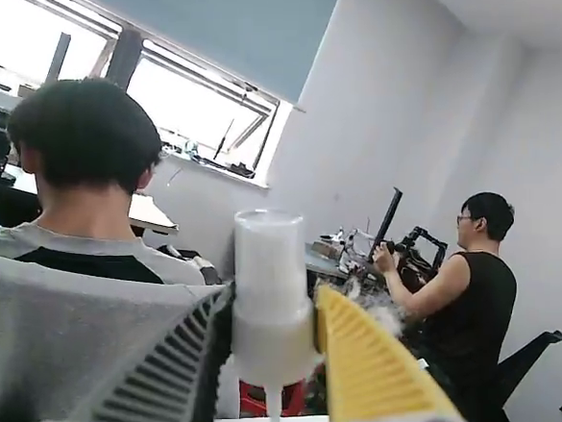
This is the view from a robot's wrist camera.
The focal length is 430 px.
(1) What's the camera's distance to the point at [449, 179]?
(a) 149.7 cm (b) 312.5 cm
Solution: b
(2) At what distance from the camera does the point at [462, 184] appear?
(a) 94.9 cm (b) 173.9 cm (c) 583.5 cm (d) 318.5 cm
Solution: d
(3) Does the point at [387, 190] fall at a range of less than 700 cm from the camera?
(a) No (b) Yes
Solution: b
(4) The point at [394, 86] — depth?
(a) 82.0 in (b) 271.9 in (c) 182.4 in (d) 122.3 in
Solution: d
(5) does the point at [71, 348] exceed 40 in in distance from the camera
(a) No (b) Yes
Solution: a
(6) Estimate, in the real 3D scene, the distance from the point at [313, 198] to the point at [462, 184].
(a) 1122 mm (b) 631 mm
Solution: a
